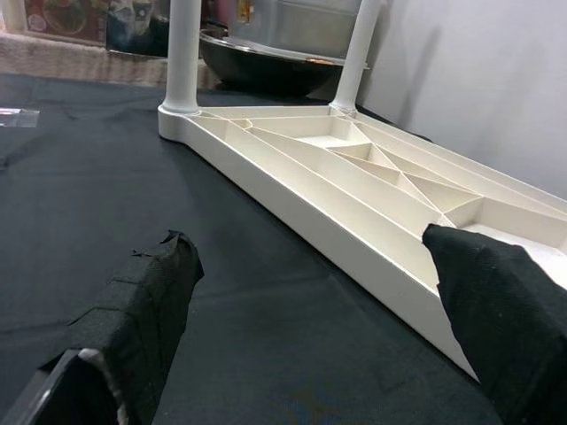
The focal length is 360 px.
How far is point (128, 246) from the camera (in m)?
0.24
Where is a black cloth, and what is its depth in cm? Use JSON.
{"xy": [505, 305], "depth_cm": 6.9}
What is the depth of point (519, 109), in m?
0.55
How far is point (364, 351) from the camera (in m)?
0.21
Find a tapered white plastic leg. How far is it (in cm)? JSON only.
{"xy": [180, 101], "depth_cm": 42.8}
